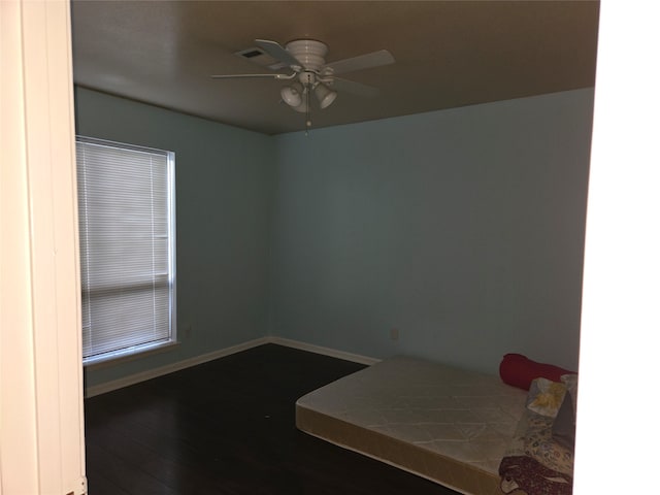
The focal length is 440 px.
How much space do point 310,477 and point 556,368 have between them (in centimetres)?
203

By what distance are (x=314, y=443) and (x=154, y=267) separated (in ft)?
7.59

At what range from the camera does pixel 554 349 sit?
11.8 ft

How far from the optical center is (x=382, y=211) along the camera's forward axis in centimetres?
453

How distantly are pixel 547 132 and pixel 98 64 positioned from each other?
337 cm

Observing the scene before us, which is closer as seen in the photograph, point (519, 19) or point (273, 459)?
point (519, 19)

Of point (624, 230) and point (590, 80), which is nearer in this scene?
point (624, 230)

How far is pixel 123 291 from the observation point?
158 inches

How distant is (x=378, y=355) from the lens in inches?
181

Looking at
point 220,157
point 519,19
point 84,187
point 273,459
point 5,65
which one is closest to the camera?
point 5,65

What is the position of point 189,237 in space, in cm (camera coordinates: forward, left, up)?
(448, 143, 10)

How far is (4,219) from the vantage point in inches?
25.8

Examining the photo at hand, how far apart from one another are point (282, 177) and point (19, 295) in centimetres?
474

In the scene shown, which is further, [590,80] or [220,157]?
[220,157]

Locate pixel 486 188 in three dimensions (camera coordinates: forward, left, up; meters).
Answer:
(3.91, -1.38, 0.53)

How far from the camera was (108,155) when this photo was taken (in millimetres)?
3787

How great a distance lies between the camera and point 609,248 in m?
0.35

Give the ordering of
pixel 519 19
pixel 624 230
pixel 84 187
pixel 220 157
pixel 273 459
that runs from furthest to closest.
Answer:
pixel 220 157 → pixel 84 187 → pixel 273 459 → pixel 519 19 → pixel 624 230

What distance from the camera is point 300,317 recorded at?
205 inches

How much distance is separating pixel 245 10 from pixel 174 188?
98.8 inches

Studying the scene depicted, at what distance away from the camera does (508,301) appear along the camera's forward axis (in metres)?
3.83

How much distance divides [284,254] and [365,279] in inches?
46.1

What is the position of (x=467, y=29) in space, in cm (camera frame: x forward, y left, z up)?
(233, -73, 115)
